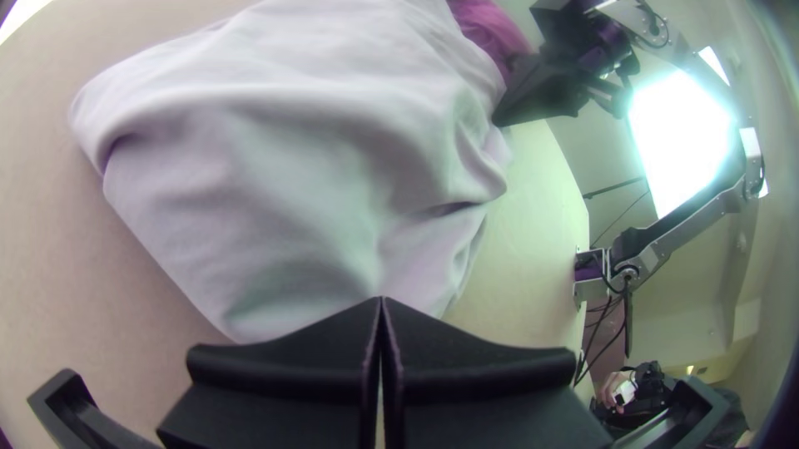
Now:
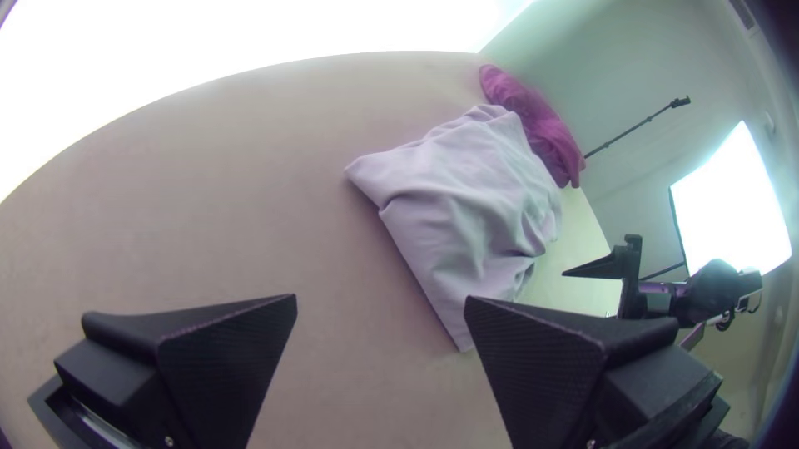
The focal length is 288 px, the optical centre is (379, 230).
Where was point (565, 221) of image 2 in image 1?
[515, 134]
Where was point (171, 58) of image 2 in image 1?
out of view
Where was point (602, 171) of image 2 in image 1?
hidden
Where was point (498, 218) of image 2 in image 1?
[397, 140]
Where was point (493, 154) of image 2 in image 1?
[383, 16]
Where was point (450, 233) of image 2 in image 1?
[243, 213]
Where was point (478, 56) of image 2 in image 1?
out of view
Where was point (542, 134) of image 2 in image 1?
[472, 16]
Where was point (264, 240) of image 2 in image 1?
out of view
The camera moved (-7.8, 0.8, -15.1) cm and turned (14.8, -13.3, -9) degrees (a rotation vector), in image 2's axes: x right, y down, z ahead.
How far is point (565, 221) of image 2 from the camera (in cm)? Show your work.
In image 1: (515, 134)
Lens distortion: too large to triangulate
Estimated depth ≈ 46.9 cm
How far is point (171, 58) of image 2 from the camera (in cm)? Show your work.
In image 1: out of view, so can't triangulate
Estimated depth ≈ 21.1 cm
